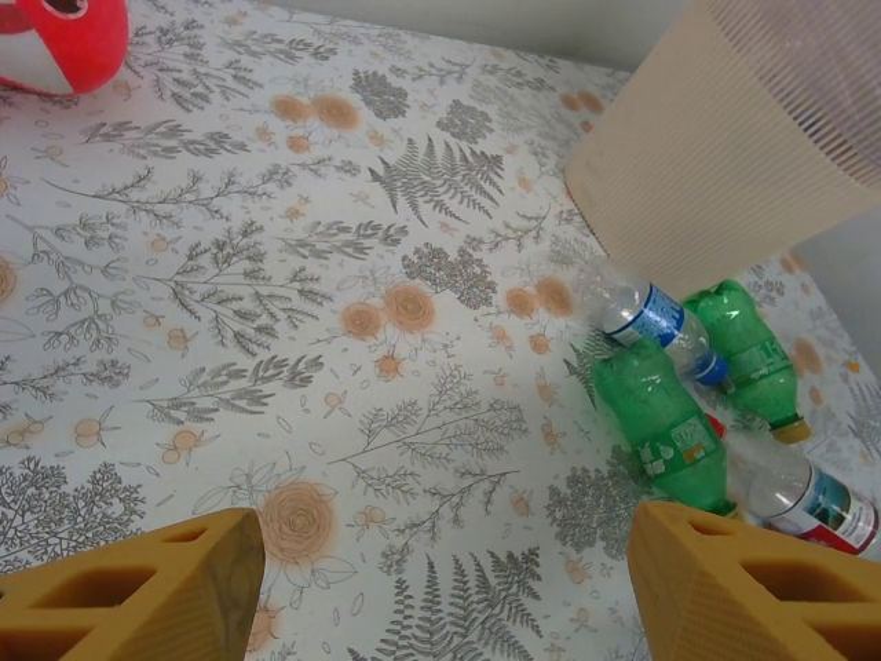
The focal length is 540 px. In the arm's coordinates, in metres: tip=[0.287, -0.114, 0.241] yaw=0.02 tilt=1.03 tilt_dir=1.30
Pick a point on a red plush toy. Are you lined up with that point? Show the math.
Red plush toy: pixel (62, 47)
Spot straight below the gripper: (254, 602)
Offset right in the picture ≈ -0.162 m
Offset up in the picture ≈ 0.284 m
Picture right, in the arm's axes = (cos(yaw), sin(yaw)) = (cos(0.02), sin(0.02)) = (1.000, 0.020)
Picture up, in the arm's axes = (-sin(yaw), cos(yaw)) = (-0.020, 1.000)
Move = offset right * picture right + offset up * picture up = -0.162 * (1.000, 0.020) + 0.284 * (-0.020, 1.000) = (-0.168, 0.281) m
Target = tip + move = (0.287, -0.114) + (-0.168, 0.281) = (0.119, 0.167) m
Length of the move = sqrt((-0.168)^2 + 0.281^2) = 0.327 m
Lined up (within 0.02 m)? 0.327 >= 0.02, so no
